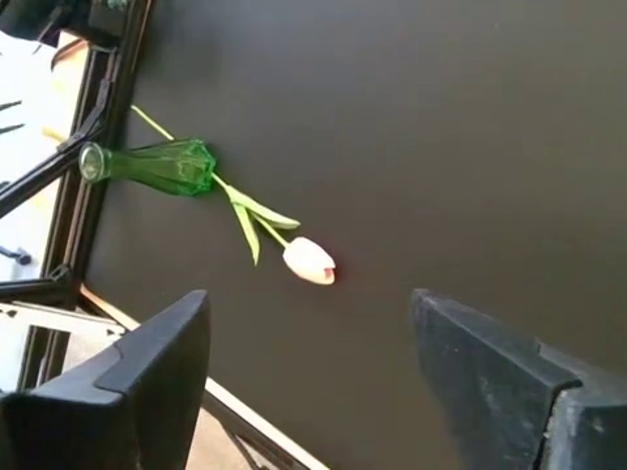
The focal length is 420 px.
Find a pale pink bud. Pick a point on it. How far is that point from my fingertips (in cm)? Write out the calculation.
Where the fingertips would meet: at (320, 306), depth ~ 10.9 cm
Pale pink bud: at (311, 263), depth ~ 38.7 cm
Ahead = object depth - fingertip depth = 38.7 - 10.9 = 27.8 cm
Right of the fingertips ~ 1.8 cm
Down from the fingertips ~ 0.7 cm
Straight-line distance = sqrt(ahead**2 + right**2 + down**2) = sqrt(27.8**2 + 1.8**2 + 0.7**2) = 27.9 cm
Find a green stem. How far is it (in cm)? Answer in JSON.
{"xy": [264, 223], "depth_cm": 42.3}
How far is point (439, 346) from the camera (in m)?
0.09
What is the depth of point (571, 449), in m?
0.06
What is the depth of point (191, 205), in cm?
48.5
